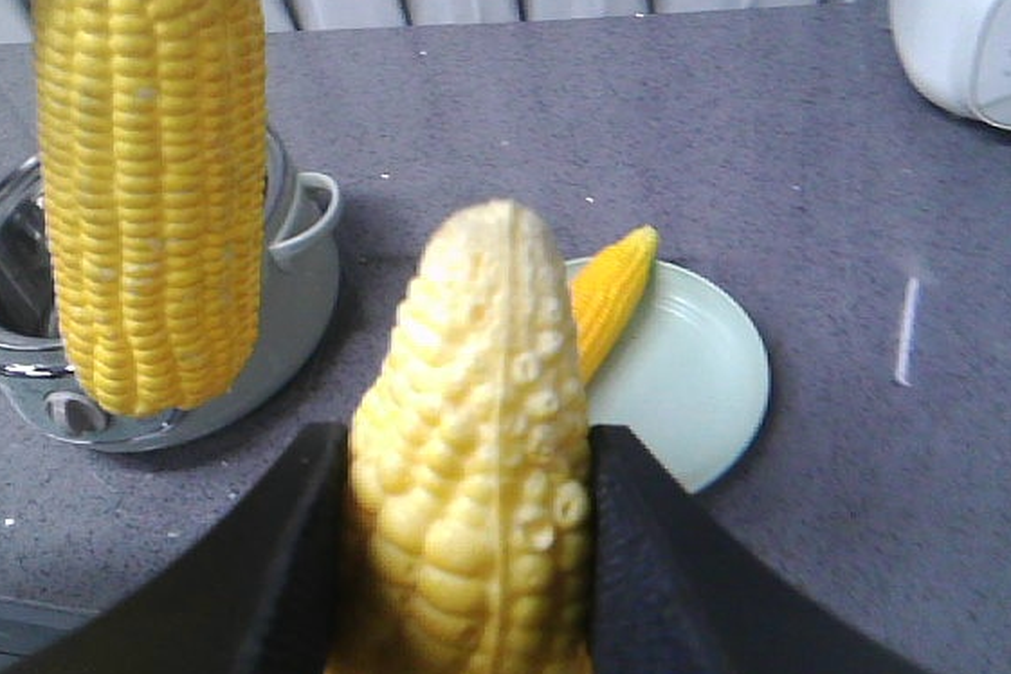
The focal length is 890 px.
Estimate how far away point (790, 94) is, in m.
0.73
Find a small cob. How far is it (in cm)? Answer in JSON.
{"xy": [608, 287], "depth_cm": 57.0}
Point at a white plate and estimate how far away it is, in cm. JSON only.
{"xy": [683, 377], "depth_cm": 55.2}
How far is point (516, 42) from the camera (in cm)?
86.8
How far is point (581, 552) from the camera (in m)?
0.11
